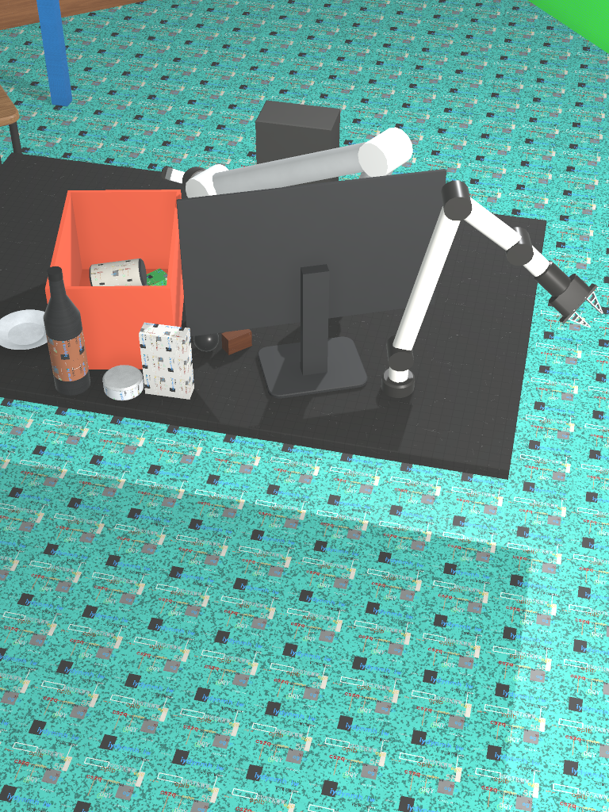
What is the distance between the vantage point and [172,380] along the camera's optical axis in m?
2.590

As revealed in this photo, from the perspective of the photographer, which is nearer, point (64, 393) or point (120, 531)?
point (64, 393)

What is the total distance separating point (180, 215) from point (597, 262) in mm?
2314

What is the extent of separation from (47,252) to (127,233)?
250 mm

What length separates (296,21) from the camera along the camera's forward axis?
5711mm

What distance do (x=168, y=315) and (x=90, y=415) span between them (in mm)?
1175

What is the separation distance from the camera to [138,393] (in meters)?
2.620

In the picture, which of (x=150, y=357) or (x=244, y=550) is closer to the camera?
(x=150, y=357)

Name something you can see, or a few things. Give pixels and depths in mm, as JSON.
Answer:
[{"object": "plate", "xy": [23, 330], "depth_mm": 2787}, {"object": "box", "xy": [166, 360], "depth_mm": 2555}]

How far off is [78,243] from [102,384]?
17.13 inches

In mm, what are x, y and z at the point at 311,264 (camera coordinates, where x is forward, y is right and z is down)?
(2503, 14, -289)

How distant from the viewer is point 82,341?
101.03 inches

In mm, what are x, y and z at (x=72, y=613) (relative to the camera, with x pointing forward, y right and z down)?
(3137, -594, 531)

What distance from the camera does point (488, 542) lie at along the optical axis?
3319 mm

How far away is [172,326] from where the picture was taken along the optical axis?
2.539 metres

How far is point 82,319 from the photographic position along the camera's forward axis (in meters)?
2.597

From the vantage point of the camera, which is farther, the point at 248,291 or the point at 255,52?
the point at 255,52

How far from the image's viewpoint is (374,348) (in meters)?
2.748
